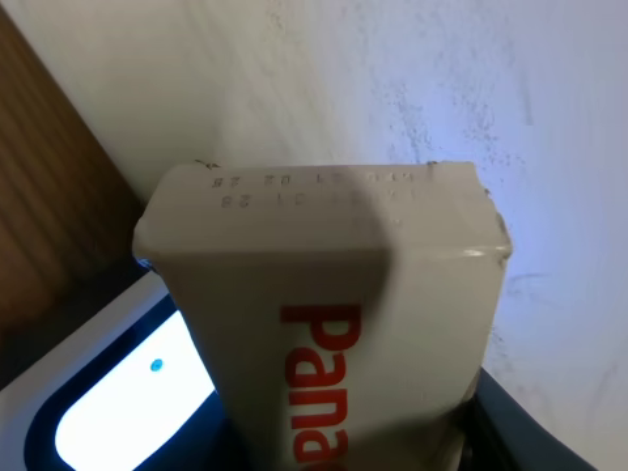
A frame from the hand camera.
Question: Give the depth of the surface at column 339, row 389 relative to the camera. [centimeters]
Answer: 6.3

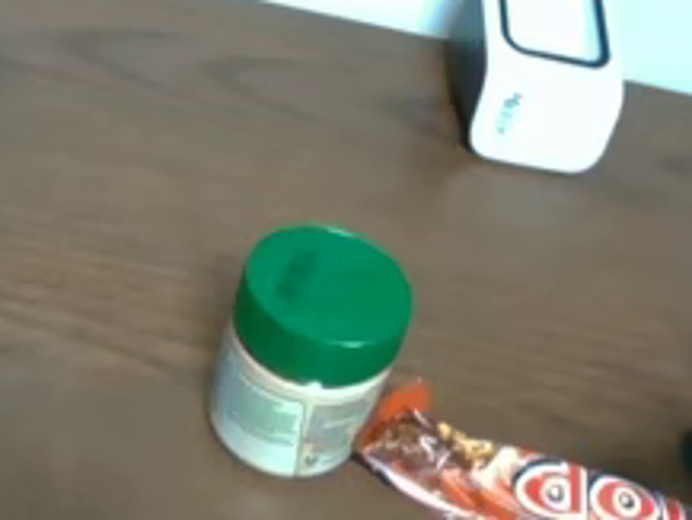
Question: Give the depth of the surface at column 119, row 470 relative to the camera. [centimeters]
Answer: 40.1

